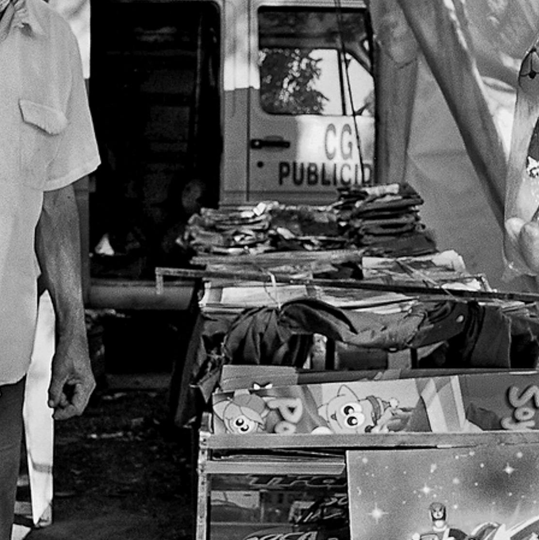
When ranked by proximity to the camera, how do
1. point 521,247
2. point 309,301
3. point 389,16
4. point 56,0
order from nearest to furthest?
point 521,247 < point 309,301 < point 389,16 < point 56,0

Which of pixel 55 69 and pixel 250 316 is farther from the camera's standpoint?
pixel 250 316

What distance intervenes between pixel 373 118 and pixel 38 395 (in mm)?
4564

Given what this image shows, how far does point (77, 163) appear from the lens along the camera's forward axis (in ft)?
10.6

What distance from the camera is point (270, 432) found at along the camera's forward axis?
377 cm

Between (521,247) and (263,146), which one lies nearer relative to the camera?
(521,247)

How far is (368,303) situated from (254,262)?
1.15 metres

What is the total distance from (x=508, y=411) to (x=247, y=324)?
0.88 meters

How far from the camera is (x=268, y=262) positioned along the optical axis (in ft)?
18.3

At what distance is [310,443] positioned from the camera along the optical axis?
3.65 metres

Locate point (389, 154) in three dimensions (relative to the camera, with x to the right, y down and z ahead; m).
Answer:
(0.66, -0.63, 7.19)

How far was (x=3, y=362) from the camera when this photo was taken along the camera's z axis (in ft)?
9.88

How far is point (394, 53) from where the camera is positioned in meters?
5.51

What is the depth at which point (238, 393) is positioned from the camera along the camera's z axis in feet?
12.8

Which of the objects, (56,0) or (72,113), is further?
(56,0)

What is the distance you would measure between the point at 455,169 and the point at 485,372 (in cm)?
308

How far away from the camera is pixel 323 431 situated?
379 centimetres

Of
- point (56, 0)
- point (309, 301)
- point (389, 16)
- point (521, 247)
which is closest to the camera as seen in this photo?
point (521, 247)

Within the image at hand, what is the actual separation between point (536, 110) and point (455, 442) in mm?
940

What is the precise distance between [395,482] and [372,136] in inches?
227

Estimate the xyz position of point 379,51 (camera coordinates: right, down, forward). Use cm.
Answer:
(67, -134, 804)

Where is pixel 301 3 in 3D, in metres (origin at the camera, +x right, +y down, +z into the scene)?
(0.22, -1.85, 9.08)

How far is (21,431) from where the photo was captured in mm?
3515
